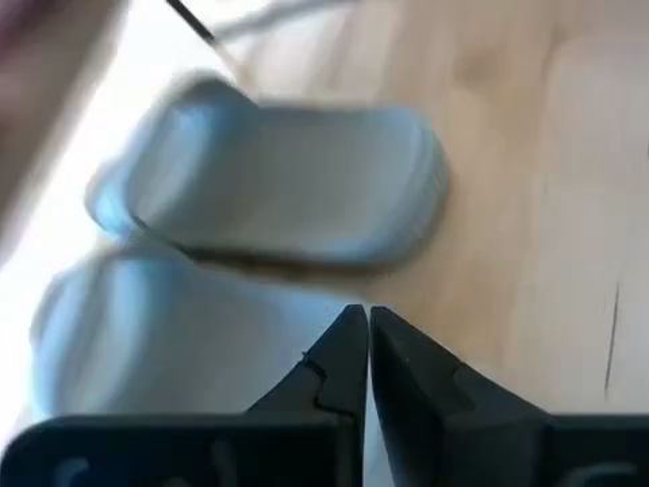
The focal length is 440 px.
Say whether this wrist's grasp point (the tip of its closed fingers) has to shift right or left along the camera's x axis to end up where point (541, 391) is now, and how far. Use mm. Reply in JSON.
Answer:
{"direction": "right", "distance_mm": 62}

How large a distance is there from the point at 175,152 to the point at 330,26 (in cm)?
13.2

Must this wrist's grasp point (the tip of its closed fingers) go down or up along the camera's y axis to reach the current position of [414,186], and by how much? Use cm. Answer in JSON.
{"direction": "up", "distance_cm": 4.4}

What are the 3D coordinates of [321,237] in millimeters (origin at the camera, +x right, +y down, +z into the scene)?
(-2, -3, 192)

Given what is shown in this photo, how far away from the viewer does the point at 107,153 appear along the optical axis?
36.5 centimetres

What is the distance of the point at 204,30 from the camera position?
366 mm

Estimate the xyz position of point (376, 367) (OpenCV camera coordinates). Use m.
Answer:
(0.011, 0.025, 0.089)

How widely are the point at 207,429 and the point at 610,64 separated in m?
0.21

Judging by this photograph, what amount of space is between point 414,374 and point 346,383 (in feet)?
0.04

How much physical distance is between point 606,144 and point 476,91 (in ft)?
0.21

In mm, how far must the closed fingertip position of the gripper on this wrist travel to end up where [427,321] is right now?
72

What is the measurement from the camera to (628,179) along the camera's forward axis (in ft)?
0.52

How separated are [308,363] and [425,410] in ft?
0.07

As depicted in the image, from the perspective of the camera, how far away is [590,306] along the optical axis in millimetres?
147

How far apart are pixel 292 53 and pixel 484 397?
0.28 meters

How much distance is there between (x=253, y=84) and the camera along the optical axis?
0.30 meters

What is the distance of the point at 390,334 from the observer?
3.40 inches

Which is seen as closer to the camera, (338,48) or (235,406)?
(235,406)

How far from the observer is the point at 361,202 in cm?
18.9

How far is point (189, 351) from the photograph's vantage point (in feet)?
0.63

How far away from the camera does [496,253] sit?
17.1cm

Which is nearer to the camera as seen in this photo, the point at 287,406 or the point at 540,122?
the point at 287,406

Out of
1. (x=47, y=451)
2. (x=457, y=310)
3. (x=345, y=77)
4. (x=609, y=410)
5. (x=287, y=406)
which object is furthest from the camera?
(x=345, y=77)

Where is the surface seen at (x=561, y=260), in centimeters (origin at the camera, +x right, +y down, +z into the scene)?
(8.6, 0.6, 15.8)

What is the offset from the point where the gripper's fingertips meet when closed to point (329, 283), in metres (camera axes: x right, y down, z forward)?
(-0.009, -0.002, 0.088)

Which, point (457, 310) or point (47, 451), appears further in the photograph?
point (457, 310)

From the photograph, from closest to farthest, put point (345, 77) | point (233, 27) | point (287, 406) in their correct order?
1. point (287, 406)
2. point (345, 77)
3. point (233, 27)
